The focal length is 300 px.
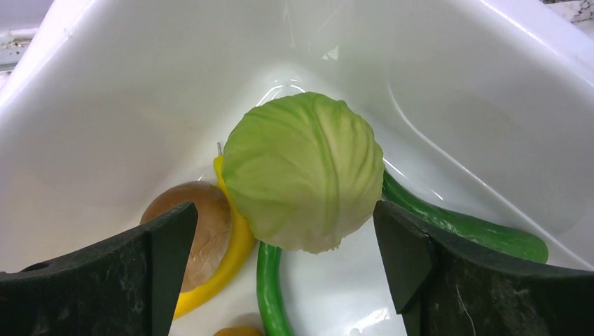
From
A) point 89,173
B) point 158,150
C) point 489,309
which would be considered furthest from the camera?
point 158,150

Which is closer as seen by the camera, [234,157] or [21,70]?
[21,70]

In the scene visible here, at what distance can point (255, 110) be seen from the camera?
0.597 feet

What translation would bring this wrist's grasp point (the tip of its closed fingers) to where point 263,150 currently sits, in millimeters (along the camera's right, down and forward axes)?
(-12, -29, 11)

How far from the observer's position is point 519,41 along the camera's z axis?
0.334ft

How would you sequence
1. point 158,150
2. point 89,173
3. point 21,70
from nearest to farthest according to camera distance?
1. point 21,70
2. point 89,173
3. point 158,150

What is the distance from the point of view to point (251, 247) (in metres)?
0.221

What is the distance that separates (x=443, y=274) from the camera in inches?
3.21

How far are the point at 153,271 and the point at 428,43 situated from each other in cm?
14.1

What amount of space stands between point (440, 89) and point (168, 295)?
154 mm

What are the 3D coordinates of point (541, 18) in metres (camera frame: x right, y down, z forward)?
(0.081, -0.050, 0.100)

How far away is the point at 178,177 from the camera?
9.33 inches

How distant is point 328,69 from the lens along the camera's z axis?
213 millimetres

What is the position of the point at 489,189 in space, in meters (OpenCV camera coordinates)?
(0.130, 0.013, 0.206)

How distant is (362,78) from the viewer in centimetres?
19.5

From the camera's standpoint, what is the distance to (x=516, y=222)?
21.0cm

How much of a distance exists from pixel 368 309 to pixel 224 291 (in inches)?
4.45

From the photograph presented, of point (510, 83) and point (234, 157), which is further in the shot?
point (234, 157)

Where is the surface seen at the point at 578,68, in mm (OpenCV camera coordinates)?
(92, -33, 99)

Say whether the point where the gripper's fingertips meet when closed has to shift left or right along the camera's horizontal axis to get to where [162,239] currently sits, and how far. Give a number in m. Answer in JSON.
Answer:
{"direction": "left", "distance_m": 0.043}

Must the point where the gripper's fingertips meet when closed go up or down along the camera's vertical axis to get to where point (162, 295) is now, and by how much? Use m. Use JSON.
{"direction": "down", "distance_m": 0.028}

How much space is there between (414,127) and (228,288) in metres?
0.183

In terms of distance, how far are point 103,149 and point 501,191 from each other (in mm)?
236

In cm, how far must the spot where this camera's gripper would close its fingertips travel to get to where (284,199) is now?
0.7

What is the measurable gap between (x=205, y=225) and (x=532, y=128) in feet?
0.589

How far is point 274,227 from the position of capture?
0.531ft
